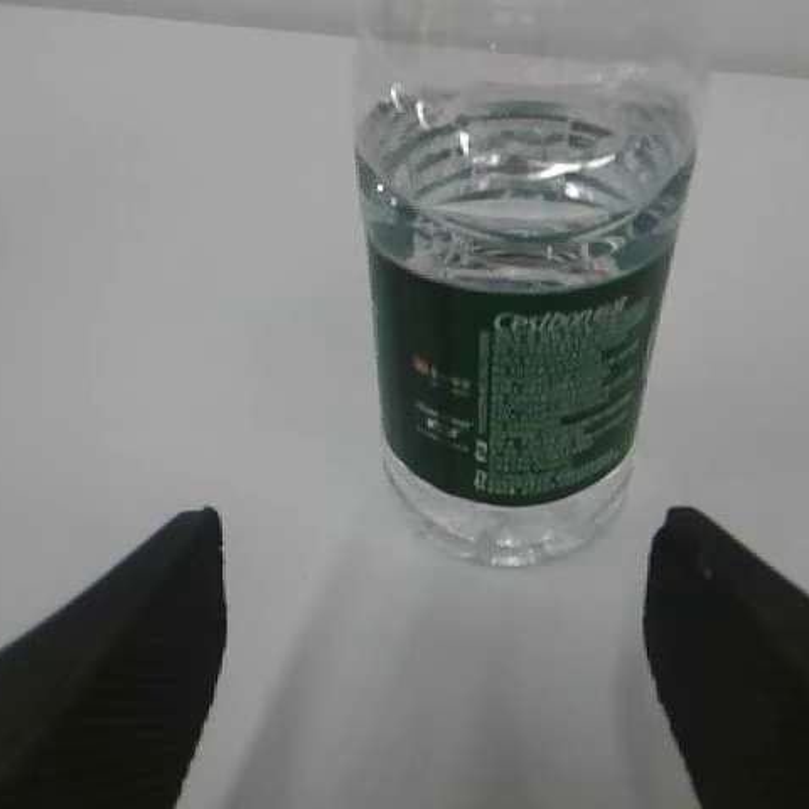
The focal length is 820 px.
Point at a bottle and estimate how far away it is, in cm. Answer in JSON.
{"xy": [531, 430], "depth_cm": 15.6}
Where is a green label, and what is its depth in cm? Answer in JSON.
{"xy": [513, 388], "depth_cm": 14.9}
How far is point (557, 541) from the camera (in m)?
0.184
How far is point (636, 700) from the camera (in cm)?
16.6
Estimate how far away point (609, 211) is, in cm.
13.6
